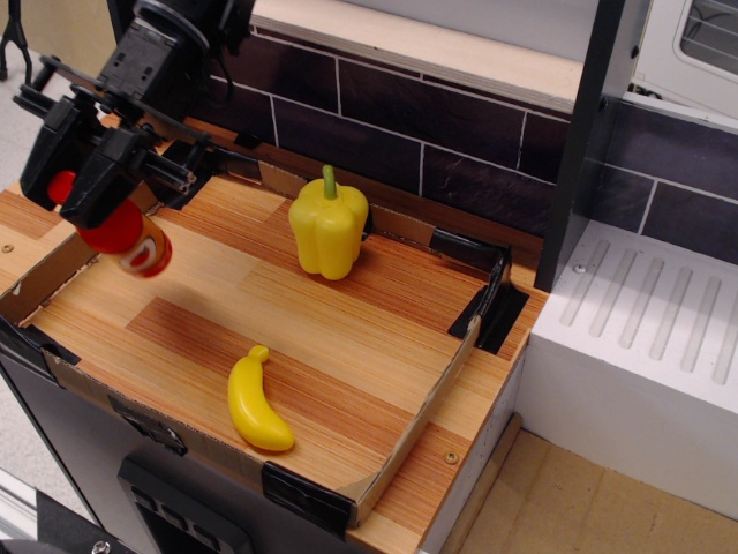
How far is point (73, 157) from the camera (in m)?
0.35
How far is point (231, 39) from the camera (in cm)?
36.9
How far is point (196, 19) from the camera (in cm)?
34.3
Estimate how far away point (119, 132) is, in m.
0.33
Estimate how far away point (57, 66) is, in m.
0.34
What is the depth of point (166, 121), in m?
0.33
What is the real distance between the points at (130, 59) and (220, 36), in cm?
4.8
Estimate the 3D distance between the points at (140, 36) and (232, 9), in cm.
4.7
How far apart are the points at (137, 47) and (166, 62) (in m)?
0.02
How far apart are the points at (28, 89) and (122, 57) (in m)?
0.05
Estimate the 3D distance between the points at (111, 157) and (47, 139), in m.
0.03
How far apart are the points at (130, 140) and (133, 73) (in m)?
0.04
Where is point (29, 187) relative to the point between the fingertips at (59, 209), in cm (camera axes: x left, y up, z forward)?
0.9, 0.9, -1.1
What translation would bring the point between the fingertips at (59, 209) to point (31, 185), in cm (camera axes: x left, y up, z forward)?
0.8, 1.0, -1.1
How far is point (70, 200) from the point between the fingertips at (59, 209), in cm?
1.8
